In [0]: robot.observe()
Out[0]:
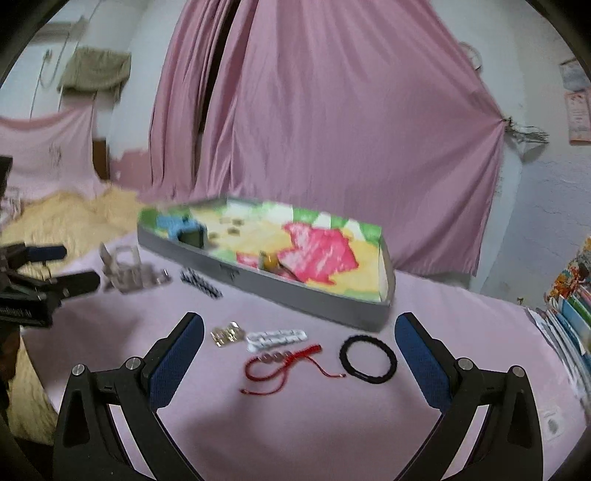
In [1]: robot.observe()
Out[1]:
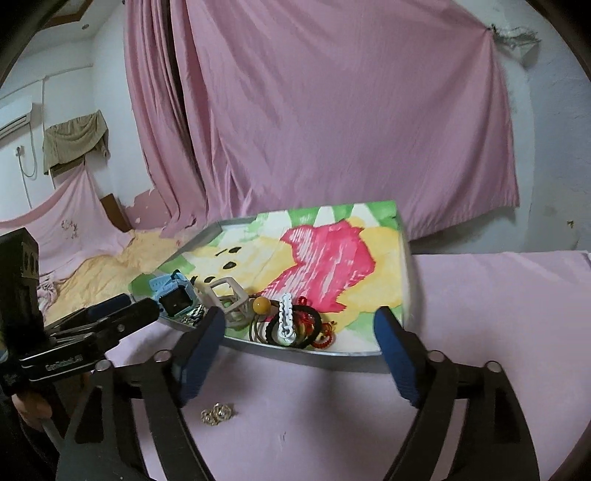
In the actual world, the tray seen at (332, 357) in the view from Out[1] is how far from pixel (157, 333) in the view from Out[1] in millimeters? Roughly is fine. 223 millimeters
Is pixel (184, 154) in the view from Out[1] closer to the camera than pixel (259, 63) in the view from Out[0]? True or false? false
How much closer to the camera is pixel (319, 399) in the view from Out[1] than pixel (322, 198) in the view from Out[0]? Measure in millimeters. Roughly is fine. 896 millimeters
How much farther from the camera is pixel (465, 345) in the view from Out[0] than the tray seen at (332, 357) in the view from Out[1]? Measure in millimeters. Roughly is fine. 57 millimeters
